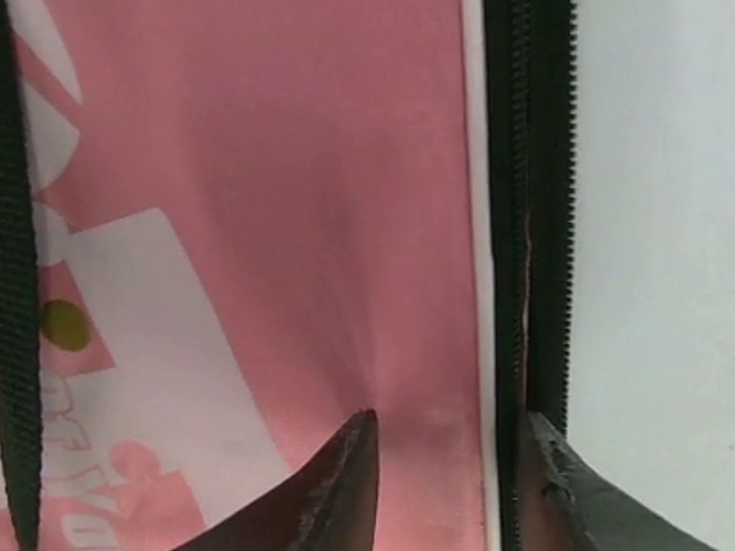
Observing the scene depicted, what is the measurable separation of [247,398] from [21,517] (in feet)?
0.230

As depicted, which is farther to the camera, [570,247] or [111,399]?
[111,399]

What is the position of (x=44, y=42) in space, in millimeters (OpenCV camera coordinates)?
(-54, -39, 137)

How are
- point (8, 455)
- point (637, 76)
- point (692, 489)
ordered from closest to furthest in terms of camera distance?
point (637, 76)
point (692, 489)
point (8, 455)

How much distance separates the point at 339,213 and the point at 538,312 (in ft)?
0.133

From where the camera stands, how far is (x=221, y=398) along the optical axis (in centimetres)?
15.6

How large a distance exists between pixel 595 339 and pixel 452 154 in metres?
0.048

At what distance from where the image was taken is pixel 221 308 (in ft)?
0.487

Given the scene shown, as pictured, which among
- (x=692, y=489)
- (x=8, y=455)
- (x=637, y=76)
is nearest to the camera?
(x=637, y=76)

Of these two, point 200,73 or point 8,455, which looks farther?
point 8,455

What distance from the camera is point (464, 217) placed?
0.431 ft

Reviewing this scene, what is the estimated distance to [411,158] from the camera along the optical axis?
0.429ft

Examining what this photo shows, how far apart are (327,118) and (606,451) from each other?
0.088 m

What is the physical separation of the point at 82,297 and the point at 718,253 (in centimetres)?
12.4

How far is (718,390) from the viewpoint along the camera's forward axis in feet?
0.462

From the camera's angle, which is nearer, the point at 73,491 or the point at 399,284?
the point at 399,284

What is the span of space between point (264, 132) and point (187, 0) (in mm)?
24

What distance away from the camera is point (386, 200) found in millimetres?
134

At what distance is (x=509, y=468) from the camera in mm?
143

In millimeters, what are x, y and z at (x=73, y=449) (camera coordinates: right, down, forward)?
(-66, 39, 172)

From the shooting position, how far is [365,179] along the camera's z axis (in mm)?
134

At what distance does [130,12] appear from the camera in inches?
5.19

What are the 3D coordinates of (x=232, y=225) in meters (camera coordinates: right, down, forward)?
(-0.025, -0.009, 0.143)
